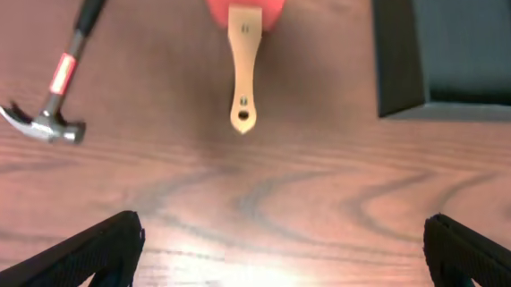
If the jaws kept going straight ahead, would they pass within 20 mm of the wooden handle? No
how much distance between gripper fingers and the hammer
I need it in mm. 272 mm
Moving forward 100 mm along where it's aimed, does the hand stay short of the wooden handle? Yes
